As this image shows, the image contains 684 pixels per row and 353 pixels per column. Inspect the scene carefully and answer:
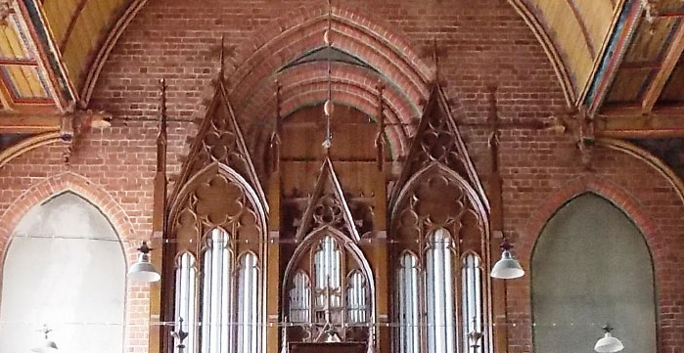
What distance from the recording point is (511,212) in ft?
61.6

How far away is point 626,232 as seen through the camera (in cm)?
1882

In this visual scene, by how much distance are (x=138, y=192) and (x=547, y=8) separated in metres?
5.75

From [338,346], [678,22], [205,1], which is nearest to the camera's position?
[338,346]

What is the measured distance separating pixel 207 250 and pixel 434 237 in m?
2.82

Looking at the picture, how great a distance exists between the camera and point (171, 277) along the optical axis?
18.2 meters

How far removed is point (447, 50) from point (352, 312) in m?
3.77

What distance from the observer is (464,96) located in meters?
19.3

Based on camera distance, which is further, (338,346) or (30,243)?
(30,243)

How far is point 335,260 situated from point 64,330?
3.42 metres

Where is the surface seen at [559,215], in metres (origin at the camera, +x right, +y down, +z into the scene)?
(2.74, 0.49, 18.88)

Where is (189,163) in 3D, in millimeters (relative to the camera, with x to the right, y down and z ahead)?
(-1899, -158, 18548)

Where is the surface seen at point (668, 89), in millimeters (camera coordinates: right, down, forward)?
(4034, -1074, 18519)

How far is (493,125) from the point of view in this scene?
748 inches

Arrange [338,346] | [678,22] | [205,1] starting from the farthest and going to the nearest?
1. [205,1]
2. [678,22]
3. [338,346]

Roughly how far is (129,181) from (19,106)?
5.50ft

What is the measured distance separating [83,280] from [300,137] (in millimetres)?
3334

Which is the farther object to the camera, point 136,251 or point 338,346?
point 136,251

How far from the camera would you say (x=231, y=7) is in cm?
1958

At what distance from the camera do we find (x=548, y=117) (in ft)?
62.9

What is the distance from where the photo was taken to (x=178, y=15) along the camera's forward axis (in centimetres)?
1955

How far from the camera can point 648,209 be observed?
18789 mm

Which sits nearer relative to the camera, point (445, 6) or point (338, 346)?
point (338, 346)
